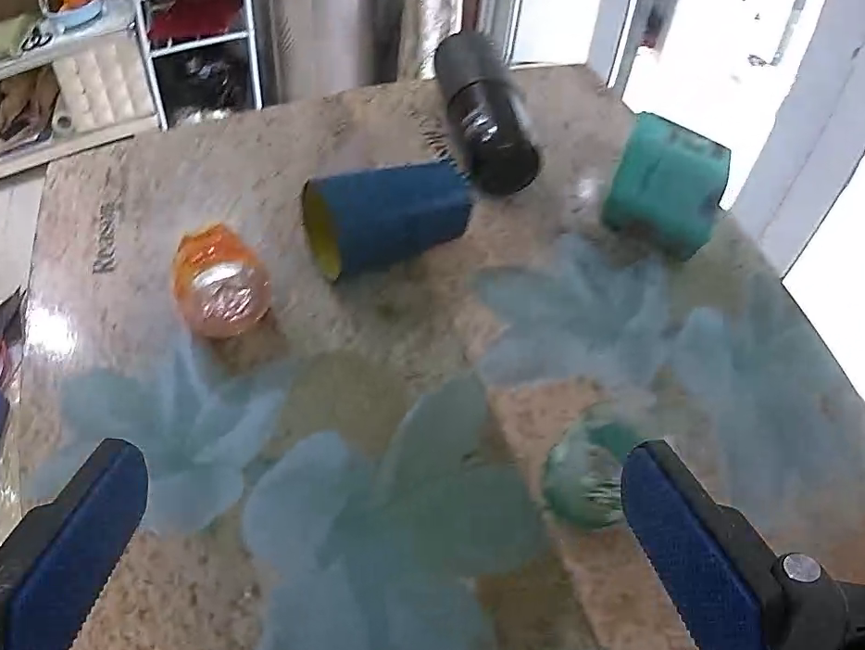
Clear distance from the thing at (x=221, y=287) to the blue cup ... 4.7 cm
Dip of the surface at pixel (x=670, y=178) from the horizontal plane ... 58°
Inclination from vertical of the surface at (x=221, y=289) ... 15°
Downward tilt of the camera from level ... 55°
